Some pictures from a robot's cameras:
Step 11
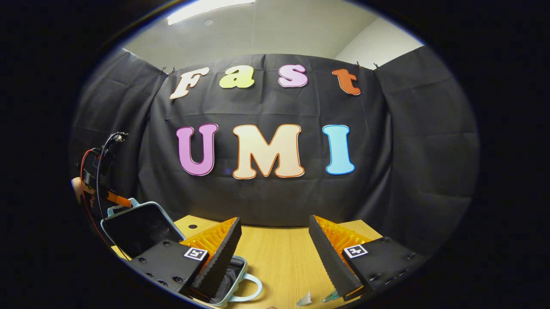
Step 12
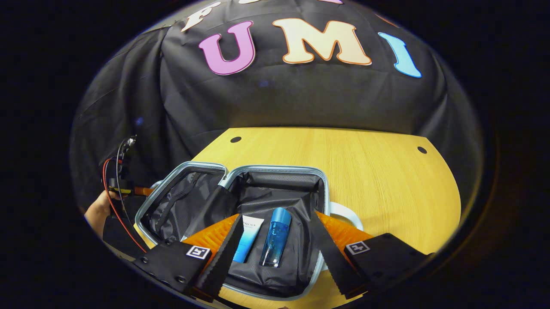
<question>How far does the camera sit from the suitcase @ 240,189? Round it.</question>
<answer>35 centimetres</answer>
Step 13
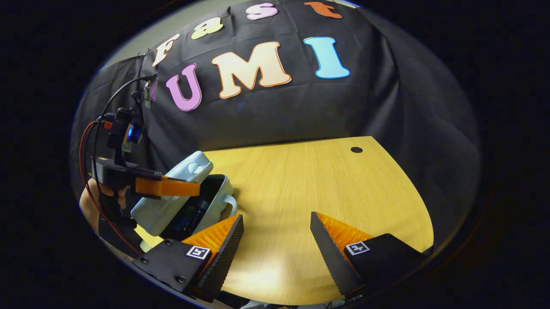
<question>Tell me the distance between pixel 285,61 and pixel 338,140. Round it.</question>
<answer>55 centimetres</answer>
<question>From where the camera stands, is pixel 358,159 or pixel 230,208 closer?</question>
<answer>pixel 230,208</answer>
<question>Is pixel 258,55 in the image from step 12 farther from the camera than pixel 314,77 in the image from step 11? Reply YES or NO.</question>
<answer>NO</answer>
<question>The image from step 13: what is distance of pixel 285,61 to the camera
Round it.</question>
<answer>53 centimetres</answer>
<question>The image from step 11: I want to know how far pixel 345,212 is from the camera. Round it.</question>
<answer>72 centimetres</answer>
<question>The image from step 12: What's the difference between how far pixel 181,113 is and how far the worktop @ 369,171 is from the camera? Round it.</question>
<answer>29 centimetres</answer>
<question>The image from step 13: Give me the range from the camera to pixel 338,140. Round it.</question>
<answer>69 centimetres</answer>
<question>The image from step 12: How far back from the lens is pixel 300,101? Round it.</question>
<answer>53 centimetres</answer>
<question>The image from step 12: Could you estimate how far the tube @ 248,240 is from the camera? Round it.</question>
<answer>24 centimetres</answer>
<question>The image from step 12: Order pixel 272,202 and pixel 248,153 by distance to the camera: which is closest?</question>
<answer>pixel 272,202</answer>
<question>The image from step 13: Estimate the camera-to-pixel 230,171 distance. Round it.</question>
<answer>60 centimetres</answer>
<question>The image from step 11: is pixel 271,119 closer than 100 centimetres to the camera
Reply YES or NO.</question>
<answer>YES</answer>
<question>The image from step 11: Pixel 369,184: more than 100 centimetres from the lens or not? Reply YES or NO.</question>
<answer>NO</answer>
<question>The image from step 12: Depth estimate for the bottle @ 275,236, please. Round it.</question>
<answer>23 centimetres</answer>
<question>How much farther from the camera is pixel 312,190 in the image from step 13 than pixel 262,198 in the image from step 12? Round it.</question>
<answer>10 centimetres</answer>
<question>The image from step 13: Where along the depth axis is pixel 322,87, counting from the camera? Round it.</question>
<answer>59 centimetres</answer>
